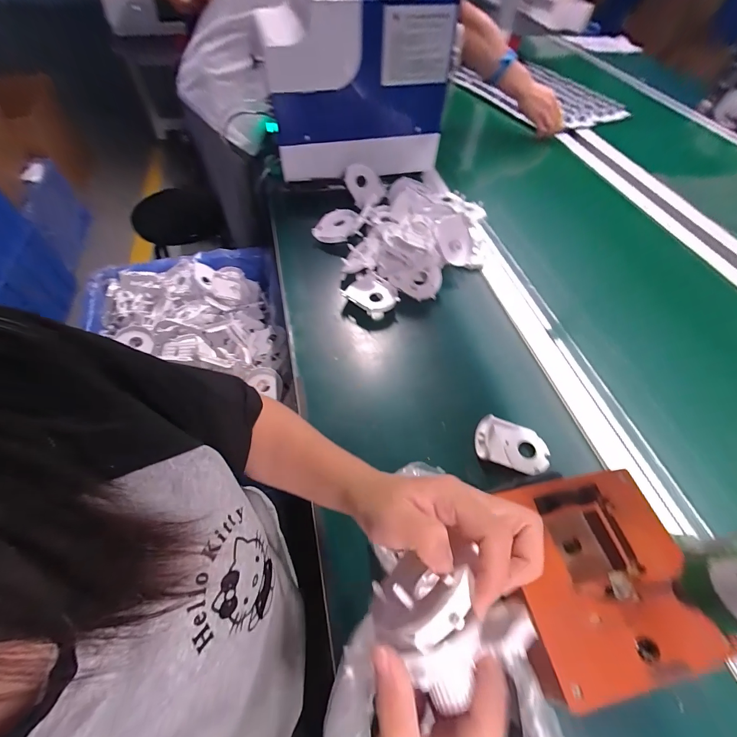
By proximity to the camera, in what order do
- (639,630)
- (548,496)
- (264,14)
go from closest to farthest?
(639,630)
(548,496)
(264,14)

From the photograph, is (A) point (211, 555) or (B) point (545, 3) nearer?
(A) point (211, 555)

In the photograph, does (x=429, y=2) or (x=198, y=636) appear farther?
(x=429, y=2)

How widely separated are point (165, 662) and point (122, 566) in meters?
0.07

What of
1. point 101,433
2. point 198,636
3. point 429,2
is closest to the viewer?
point 101,433

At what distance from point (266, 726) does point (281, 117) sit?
951 mm

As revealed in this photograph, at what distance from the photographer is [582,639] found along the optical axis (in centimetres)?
26.5

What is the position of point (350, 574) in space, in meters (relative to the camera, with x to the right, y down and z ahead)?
(-0.018, 0.202, 0.335)

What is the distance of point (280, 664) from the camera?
31.5 centimetres

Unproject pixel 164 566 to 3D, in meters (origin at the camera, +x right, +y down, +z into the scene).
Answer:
(-0.119, 0.115, 0.199)

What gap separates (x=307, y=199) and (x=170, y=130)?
1.68 m

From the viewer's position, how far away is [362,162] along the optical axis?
0.69 metres

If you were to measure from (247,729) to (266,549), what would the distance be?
0.12 m

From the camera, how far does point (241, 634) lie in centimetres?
24.7

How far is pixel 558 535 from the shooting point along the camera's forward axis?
0.34m

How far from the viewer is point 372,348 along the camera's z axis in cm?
50.5

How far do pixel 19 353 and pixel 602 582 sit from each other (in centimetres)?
43.5

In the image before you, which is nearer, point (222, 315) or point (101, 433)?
point (101, 433)

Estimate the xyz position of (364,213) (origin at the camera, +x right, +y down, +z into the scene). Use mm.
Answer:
(-7, -270, 595)

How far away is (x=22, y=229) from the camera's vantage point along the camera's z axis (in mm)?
1096

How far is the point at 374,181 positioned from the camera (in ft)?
2.26

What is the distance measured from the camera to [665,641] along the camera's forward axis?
26.2 cm

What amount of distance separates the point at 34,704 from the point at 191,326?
1.997 ft
